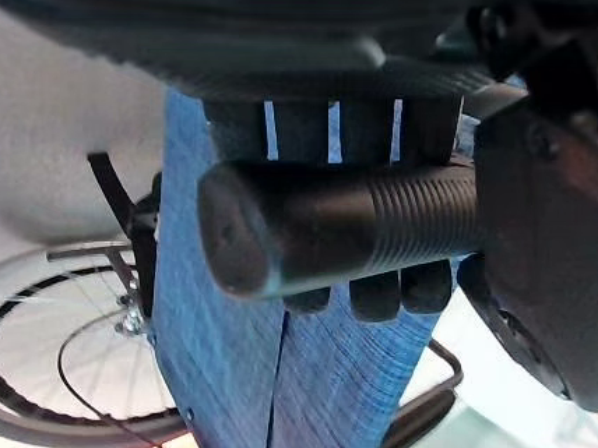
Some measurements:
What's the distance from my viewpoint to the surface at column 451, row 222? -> 9.5 centimetres
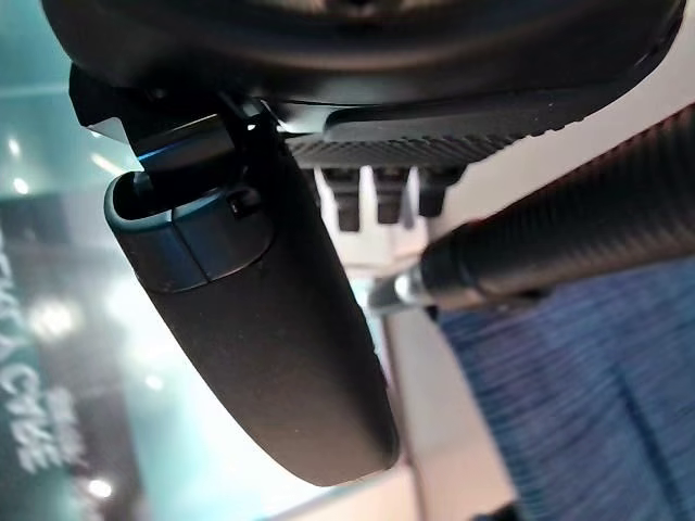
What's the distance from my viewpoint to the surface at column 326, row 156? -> 8.3 centimetres
